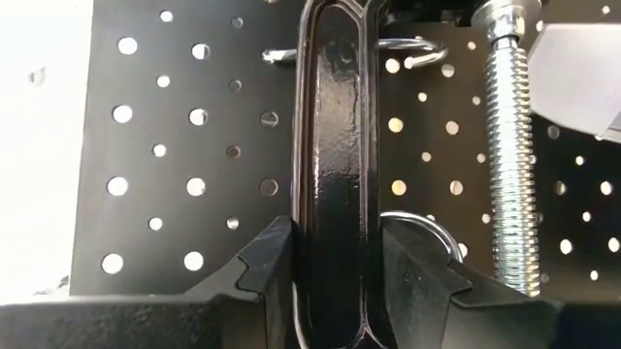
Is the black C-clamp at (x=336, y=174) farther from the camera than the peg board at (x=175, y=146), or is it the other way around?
the peg board

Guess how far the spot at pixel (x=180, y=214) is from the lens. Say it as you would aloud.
thirteen centimetres

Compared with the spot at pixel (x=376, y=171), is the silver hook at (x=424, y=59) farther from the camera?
yes

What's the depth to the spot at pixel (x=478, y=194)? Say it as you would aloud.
sixteen centimetres

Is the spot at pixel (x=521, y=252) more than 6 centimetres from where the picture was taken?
yes

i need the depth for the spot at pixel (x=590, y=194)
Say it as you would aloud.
sixteen centimetres

